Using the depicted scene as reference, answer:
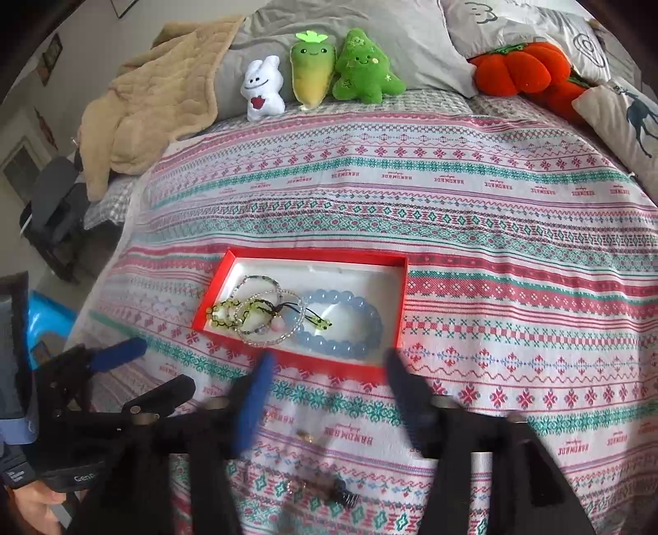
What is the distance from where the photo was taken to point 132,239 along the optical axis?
0.400 m

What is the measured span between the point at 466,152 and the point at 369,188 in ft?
0.513

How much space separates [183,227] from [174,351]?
215 millimetres

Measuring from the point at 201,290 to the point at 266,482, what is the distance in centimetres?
22.6

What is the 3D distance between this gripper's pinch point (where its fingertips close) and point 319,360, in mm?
41

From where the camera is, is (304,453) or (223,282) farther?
(223,282)

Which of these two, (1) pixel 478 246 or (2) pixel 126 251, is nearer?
(1) pixel 478 246

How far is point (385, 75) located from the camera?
39.6cm

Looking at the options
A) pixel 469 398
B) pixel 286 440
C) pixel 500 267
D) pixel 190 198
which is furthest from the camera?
pixel 190 198

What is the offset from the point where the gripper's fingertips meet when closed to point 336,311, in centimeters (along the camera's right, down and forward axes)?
(0.4, -1.9, 7.3)

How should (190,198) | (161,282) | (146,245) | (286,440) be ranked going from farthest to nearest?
(190,198), (146,245), (161,282), (286,440)

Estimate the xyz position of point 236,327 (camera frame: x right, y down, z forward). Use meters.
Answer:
(-0.083, 0.034, 0.212)

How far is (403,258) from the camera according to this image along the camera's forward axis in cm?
18.9

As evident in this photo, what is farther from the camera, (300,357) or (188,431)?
(300,357)

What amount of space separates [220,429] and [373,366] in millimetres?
108

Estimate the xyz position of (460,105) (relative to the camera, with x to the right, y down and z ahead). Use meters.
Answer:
(0.307, -0.432, 0.420)

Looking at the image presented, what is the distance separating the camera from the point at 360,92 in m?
0.433

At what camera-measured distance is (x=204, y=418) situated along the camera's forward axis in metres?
0.069

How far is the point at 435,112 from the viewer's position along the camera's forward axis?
32.7 cm

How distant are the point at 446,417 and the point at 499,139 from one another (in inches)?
16.07

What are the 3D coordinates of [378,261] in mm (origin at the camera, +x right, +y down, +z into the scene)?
(39, -22, 201)

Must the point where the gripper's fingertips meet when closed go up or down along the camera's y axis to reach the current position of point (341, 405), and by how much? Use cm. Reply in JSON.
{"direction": "down", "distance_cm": 5.8}

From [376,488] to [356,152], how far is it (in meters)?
0.391

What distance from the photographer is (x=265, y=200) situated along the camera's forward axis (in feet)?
1.062

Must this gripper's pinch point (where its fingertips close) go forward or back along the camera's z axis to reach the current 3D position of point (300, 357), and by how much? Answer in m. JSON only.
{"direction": "forward", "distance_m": 0.046}

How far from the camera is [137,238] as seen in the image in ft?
1.301

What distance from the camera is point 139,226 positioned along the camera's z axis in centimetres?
43.5
